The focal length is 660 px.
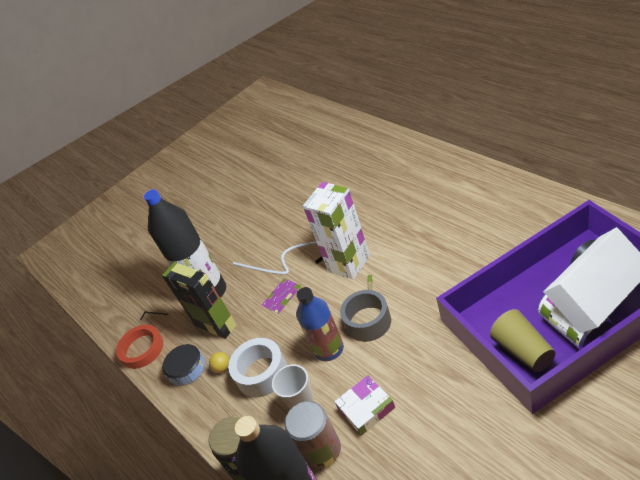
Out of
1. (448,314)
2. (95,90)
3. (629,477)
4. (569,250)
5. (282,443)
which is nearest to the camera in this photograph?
(282,443)

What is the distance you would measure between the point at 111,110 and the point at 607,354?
11.575 ft

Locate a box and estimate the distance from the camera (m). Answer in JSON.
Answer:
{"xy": [597, 281], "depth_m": 1.121}

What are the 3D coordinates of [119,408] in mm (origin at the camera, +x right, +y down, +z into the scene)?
(-751, 631, 2472)

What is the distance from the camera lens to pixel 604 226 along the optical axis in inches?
51.74

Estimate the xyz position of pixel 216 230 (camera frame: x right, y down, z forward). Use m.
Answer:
(-0.266, -0.024, 1.695)

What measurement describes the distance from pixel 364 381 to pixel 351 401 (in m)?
0.046

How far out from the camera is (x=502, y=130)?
2991 millimetres

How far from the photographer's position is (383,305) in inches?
51.86

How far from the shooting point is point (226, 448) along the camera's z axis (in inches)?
42.81

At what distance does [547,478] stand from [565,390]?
0.533 feet

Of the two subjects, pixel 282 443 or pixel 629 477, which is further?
pixel 629 477

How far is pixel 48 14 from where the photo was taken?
357.4 centimetres

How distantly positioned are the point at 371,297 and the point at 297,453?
0.461 metres

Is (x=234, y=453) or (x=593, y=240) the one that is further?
(x=593, y=240)

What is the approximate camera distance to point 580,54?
10.597 feet

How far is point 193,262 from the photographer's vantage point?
1426mm

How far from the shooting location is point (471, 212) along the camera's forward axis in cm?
149.7
